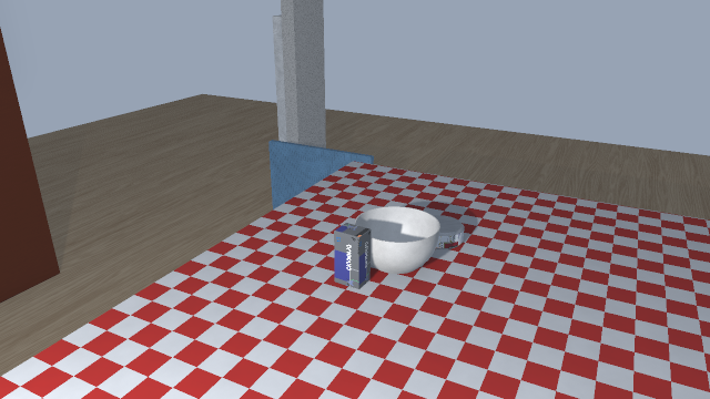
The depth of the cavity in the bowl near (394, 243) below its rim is 73 mm.
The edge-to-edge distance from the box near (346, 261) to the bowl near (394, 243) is 5 mm.
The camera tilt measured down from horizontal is 23°.
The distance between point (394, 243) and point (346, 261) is 81 mm.
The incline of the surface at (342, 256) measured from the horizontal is 90°.
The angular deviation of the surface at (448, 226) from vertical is 89°.
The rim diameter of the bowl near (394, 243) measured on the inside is 142 mm.
